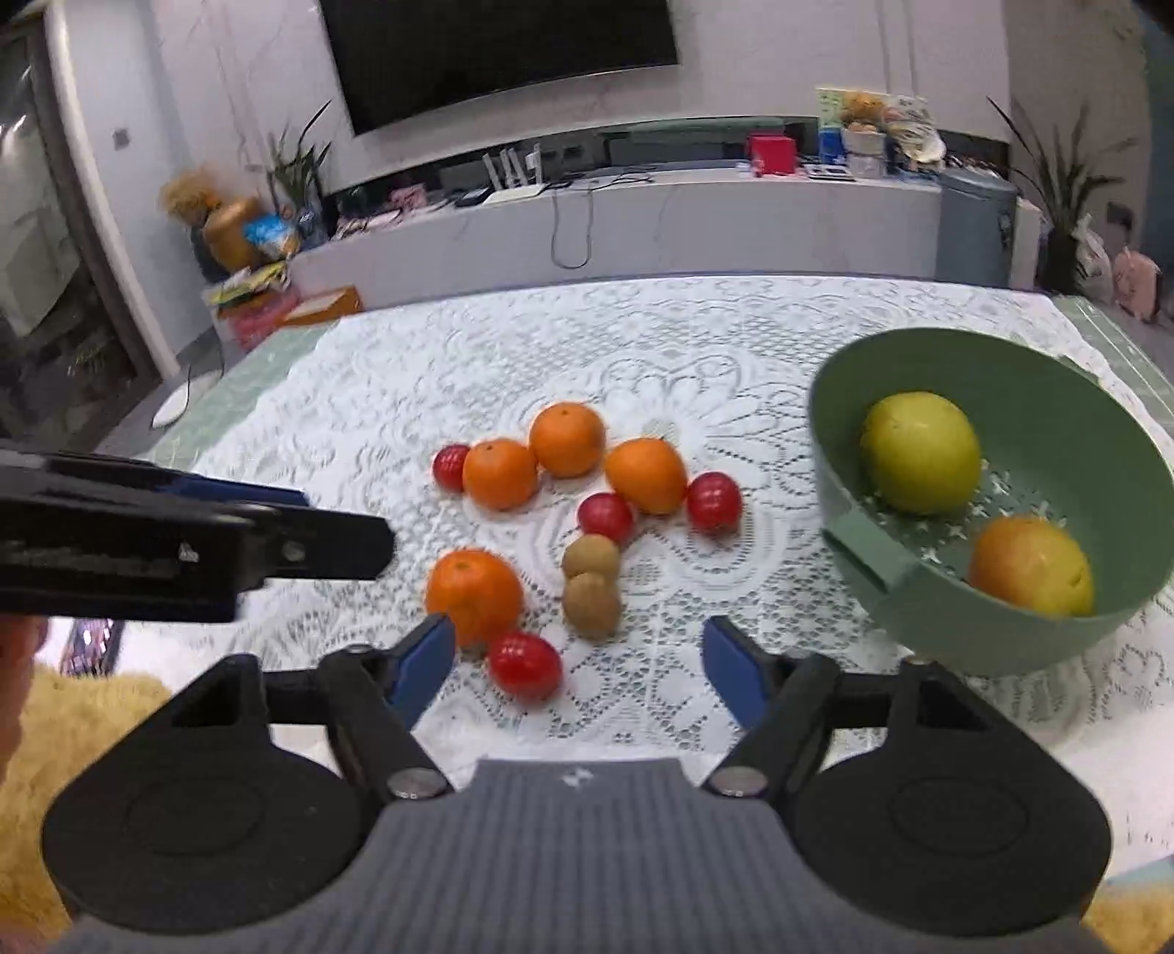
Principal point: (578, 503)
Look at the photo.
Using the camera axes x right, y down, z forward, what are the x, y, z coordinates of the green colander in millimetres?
(255, -53, 241)

